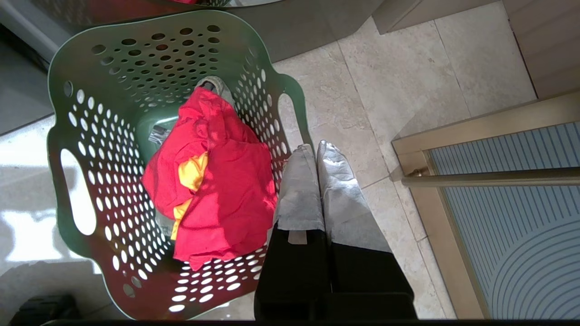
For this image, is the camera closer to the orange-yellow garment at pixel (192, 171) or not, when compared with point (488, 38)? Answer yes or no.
Yes.
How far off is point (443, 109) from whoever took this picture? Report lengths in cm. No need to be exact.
94 cm.
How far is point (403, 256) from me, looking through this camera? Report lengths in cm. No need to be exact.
84 cm.
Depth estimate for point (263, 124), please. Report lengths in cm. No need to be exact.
54 cm.
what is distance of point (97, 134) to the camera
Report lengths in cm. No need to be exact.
45 cm.
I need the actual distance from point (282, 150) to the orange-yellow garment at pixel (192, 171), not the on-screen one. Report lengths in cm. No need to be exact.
19 cm.
